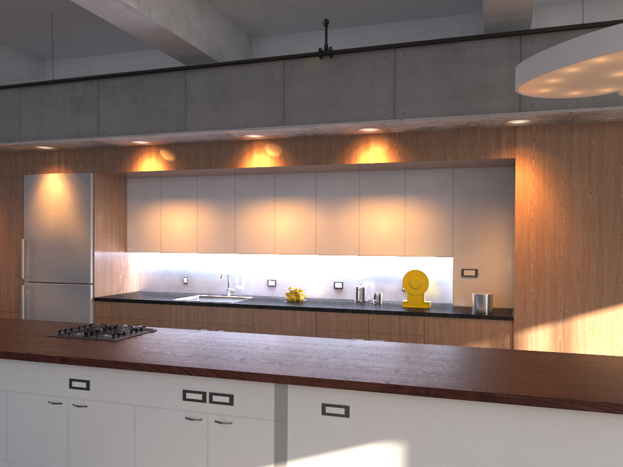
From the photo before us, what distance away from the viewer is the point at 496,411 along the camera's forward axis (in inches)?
109

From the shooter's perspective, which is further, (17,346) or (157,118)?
(157,118)

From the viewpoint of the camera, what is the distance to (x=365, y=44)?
568 centimetres

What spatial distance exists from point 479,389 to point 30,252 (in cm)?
555

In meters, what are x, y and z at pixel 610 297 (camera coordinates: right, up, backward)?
(2.31, -0.43, -4.51)

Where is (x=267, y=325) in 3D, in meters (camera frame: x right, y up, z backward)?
(-0.67, -0.81, -5.43)

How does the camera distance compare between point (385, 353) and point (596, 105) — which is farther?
point (596, 105)

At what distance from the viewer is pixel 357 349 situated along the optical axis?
144 inches

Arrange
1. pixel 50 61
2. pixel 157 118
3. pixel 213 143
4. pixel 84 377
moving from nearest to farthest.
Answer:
1. pixel 84 377
2. pixel 157 118
3. pixel 213 143
4. pixel 50 61

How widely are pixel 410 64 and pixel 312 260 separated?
2.50m

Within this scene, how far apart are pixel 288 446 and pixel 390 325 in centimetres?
215

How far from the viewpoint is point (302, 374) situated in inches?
118

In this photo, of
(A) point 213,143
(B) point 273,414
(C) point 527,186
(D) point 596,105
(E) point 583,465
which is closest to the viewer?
(E) point 583,465

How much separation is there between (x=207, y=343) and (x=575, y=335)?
306 cm

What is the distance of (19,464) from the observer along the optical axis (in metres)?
3.68

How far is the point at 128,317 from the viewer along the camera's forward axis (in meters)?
5.91

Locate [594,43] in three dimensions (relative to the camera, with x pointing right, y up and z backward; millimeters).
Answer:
(1325, 1029, -2745)

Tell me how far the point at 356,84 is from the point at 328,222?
1.65m

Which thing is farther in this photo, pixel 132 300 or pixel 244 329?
pixel 132 300

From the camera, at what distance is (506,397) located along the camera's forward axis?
8.66ft

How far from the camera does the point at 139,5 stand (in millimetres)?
4160

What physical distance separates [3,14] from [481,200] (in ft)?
16.9

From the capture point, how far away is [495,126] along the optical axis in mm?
4746
